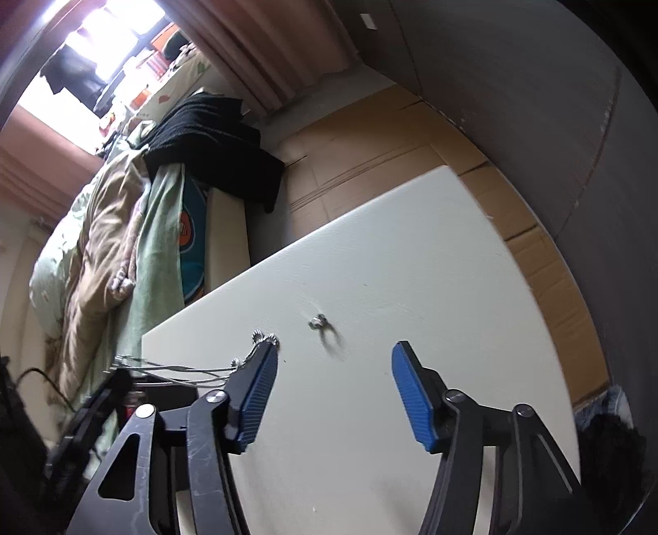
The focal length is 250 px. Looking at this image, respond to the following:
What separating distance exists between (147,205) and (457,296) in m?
0.665

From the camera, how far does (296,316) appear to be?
191 mm

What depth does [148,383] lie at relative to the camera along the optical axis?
0.168 m

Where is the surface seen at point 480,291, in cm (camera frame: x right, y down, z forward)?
(9.0, 0.5, 13.6)

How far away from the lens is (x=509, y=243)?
0.519m

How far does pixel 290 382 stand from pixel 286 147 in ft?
3.762

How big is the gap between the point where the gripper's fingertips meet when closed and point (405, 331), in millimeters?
50

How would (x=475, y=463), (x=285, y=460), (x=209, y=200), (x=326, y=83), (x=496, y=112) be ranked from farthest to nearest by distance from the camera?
(x=326, y=83), (x=209, y=200), (x=496, y=112), (x=285, y=460), (x=475, y=463)

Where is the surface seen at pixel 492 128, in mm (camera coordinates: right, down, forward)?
(432, -419, 492)

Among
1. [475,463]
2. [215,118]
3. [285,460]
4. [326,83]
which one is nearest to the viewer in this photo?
[475,463]

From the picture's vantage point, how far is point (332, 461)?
0.142 m

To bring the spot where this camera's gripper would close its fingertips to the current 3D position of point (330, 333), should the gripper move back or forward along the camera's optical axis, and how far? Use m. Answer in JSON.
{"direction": "forward", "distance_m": 0.045}

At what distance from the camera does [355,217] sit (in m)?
0.195

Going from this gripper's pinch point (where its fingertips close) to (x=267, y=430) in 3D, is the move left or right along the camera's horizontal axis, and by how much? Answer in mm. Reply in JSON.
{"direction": "left", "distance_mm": 52}

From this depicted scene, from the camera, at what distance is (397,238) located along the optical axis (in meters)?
0.173

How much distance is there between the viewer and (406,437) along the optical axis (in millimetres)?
129

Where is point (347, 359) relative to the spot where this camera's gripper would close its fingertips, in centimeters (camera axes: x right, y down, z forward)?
(0.9, 1.4, 3.3)

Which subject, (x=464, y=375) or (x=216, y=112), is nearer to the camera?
(x=464, y=375)

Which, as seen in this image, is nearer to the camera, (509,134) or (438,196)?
(438,196)

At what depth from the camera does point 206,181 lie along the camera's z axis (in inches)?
26.35

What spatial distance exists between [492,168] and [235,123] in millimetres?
958

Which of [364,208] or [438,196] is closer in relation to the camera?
[438,196]

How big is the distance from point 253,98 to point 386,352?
1489 mm

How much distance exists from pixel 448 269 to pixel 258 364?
0.124m

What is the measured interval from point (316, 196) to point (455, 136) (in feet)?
1.766

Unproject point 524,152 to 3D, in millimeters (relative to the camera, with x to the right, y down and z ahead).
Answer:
(458, -312, 413)

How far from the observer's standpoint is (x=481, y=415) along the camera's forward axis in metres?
0.061
